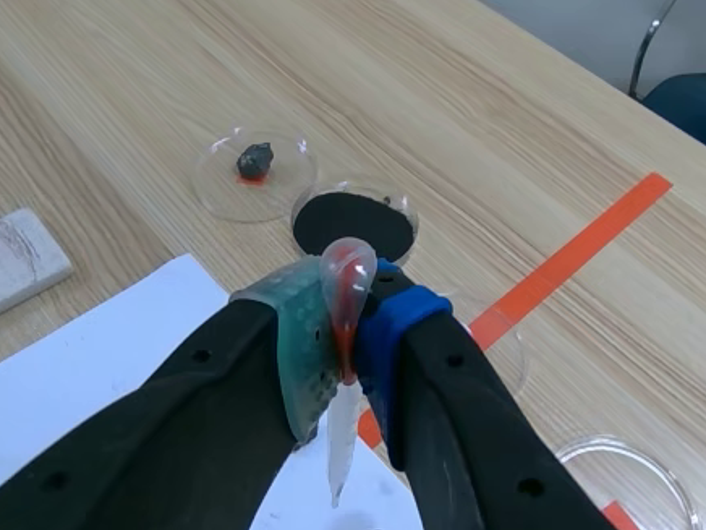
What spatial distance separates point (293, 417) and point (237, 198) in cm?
37.5

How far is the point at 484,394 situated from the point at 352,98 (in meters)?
0.48

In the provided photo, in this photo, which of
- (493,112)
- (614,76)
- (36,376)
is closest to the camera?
(36,376)

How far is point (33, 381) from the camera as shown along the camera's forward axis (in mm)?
385

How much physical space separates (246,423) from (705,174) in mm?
515

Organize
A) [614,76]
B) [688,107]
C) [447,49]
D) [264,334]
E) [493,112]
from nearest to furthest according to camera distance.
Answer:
[264,334] → [493,112] → [447,49] → [688,107] → [614,76]

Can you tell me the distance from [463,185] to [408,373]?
1.319ft

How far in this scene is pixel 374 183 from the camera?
0.48 metres

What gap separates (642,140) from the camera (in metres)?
0.52

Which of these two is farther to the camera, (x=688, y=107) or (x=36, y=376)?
(x=688, y=107)

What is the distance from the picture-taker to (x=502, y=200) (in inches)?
18.75

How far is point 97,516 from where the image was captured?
0.06 metres

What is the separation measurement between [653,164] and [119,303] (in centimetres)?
41.8

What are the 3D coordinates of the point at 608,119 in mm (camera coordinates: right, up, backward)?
(221, 127, -532)

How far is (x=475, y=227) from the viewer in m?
0.46

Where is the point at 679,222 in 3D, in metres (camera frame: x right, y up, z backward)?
(0.251, 0.033, -0.467)

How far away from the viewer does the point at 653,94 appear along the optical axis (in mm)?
994

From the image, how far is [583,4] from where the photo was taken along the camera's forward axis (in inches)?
41.43

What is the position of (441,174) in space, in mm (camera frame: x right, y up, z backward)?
(69, 70, -489)

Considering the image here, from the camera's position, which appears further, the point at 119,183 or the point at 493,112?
the point at 493,112

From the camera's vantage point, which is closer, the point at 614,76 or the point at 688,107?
the point at 688,107

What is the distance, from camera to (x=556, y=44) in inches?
44.25

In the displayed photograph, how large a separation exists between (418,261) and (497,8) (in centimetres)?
86.4
